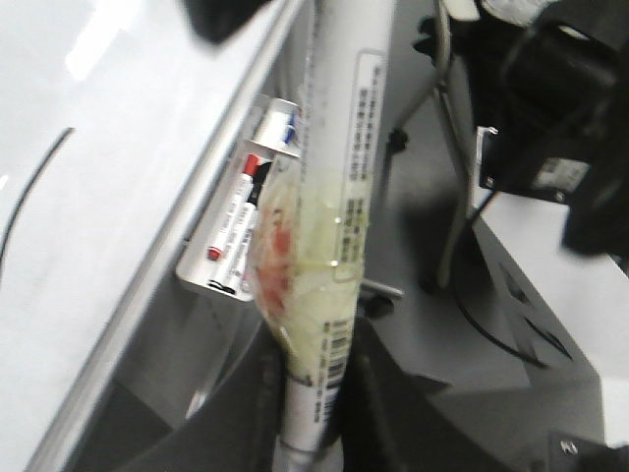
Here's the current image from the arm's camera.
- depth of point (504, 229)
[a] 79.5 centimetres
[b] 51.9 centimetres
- b
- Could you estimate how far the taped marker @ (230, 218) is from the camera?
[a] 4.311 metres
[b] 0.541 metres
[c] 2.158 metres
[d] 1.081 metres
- b
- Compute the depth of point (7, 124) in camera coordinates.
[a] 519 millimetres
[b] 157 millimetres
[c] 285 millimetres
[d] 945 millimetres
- c
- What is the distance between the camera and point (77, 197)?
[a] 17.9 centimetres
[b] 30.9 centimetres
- b
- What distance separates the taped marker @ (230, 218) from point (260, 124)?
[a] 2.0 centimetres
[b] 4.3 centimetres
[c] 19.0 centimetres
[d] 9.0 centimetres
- c
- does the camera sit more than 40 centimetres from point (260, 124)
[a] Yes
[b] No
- a
